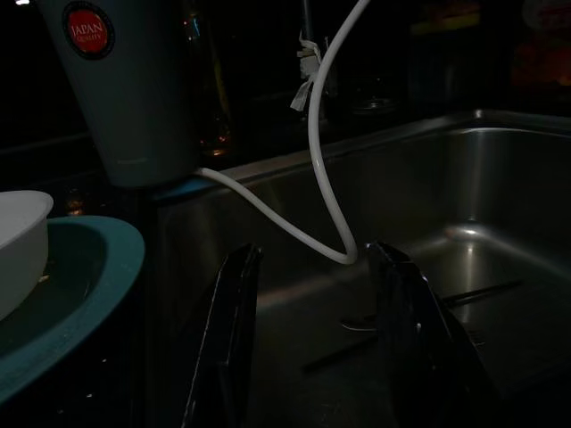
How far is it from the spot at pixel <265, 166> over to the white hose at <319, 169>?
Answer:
Estimated: 145 mm.
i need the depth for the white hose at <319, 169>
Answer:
Roughly 350 mm from the viewpoint.
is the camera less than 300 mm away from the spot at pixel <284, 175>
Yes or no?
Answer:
No
